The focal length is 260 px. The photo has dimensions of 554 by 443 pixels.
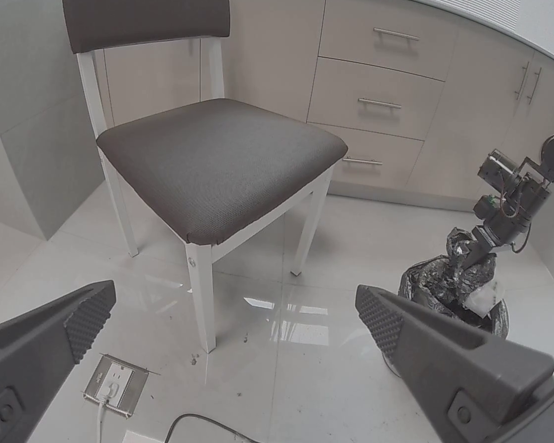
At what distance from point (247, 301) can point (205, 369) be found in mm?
211

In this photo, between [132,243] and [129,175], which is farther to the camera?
[132,243]

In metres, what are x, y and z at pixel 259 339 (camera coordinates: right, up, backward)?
(-0.037, -0.297, -0.638)

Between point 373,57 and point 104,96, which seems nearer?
point 373,57

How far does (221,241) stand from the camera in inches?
11.63

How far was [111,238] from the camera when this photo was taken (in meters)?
0.745

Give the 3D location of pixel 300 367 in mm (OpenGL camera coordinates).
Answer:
(63, -353, -603)

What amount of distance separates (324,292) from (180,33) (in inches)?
30.89

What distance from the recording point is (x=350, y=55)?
677 mm

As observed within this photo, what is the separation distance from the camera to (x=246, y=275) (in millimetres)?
767

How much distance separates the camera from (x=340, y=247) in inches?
35.80

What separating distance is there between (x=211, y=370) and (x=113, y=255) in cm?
44.6

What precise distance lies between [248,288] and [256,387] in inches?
10.46

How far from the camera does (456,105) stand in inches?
30.08

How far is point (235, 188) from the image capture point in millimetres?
330

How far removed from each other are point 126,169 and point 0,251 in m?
0.740

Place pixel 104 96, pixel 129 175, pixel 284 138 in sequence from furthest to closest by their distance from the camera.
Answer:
pixel 104 96, pixel 284 138, pixel 129 175

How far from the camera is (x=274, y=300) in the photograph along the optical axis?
2.381 feet

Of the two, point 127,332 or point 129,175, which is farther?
point 127,332

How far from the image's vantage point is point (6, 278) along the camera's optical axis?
52.2cm

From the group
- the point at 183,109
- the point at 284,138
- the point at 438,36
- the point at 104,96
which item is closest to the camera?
the point at 284,138

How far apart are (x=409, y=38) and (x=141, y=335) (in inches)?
43.33

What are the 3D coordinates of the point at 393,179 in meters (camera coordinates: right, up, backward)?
(0.468, 0.151, -0.992)
